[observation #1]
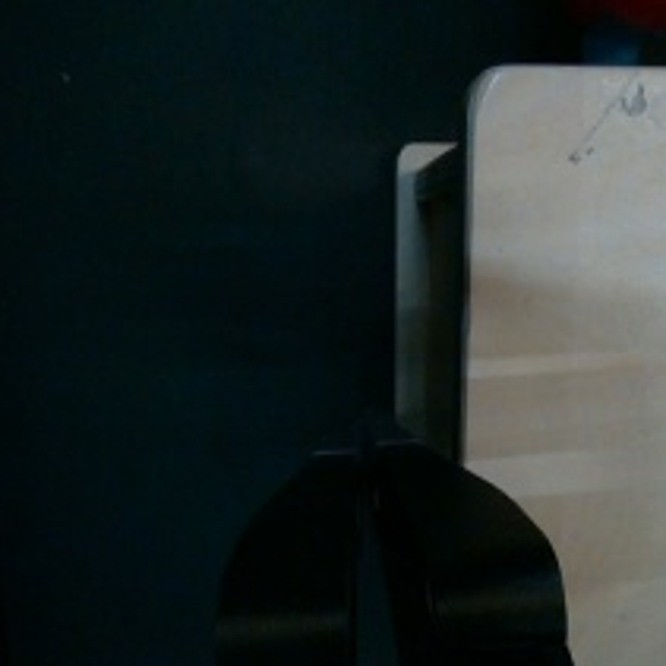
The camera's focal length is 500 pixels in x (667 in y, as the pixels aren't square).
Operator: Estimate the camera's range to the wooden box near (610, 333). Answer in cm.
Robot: Approx. 11.4 centimeters
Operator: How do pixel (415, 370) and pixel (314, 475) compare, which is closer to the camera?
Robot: Pixel (314, 475)
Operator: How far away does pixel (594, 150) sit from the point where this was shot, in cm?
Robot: Approx. 10.9 centimeters
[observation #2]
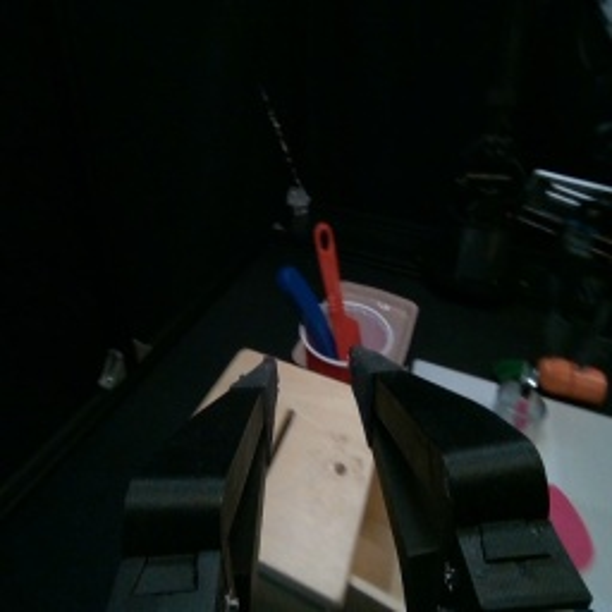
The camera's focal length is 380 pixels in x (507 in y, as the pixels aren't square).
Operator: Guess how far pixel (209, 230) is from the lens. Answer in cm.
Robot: Approx. 67.2 centimeters
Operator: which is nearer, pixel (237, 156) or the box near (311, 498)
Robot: The box near (311, 498)
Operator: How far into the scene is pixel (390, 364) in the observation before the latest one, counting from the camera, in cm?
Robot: Approx. 23.7 centimeters
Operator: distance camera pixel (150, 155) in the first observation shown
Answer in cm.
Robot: Approx. 22.6 centimeters
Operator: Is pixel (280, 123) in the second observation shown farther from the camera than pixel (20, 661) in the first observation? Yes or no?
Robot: Yes
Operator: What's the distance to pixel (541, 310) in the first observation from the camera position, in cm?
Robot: Approx. 11.3 centimeters
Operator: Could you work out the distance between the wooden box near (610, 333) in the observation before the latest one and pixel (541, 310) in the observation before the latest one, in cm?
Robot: Approx. 1.8 centimeters
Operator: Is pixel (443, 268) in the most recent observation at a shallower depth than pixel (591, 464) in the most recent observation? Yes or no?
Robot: No
